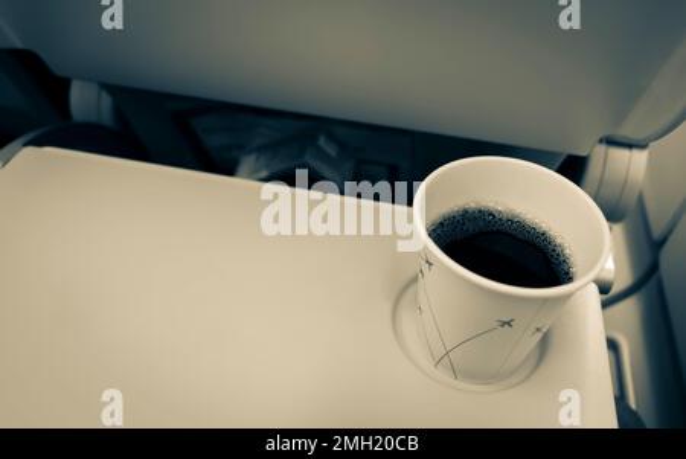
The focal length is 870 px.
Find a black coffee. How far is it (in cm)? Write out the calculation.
Location: (503, 247)
Opposite edges: (433, 223), (572, 270)
Span in pixels = sqrt((572 - 433)^2 + (270 - 223)^2) = 147 px
Real span: about 6.0 cm
Depth = focal length * real span / span in pixels = 870 * 6.0 / 147 = 35.5 cm
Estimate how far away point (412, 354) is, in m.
0.376
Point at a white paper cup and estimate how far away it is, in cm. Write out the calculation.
Location: (487, 305)
Opposite edges: (456, 378), (537, 165)
Span in pixels = sqrt((537 - 456)^2 + (378 - 165)^2) = 228 px
Real span: about 9.0 cm
Depth = focal length * real span / span in pixels = 870 * 9.0 / 228 = 34.3 cm
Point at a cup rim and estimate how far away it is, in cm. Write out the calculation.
Location: (497, 284)
Opposite edges: (415, 203), (604, 264)
Span in pixels = sqrt((604 - 415)^2 + (264 - 203)^2) = 199 px
Real span: about 7.2 cm
Depth = focal length * real span / span in pixels = 870 * 7.2 / 199 = 31.5 cm
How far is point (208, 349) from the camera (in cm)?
37.4
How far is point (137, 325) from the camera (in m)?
0.380
